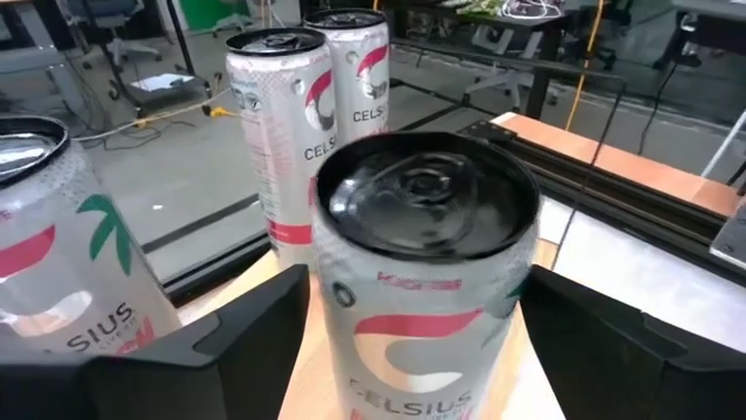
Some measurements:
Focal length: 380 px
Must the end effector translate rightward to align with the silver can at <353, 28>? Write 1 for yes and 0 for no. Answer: 0
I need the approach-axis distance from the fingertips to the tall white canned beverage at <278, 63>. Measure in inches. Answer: I'd say 4.1 in.
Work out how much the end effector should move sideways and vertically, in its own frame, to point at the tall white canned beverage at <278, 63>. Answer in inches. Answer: To center the tall white canned beverage at <278, 63> on the tool axis, the gripper moves 2.3 in to the left and 2.4 in up.
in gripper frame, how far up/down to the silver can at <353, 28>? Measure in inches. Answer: For the arm to point straight at the silver can at <353, 28>, its up/down shift in the gripper's own frame is 3.3 in up.
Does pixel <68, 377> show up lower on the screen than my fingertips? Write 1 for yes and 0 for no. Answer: 1.
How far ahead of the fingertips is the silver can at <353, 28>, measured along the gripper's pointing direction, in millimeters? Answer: It's 160 mm.
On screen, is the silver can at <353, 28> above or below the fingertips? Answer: In the photo, the silver can at <353, 28> is above the fingertips.
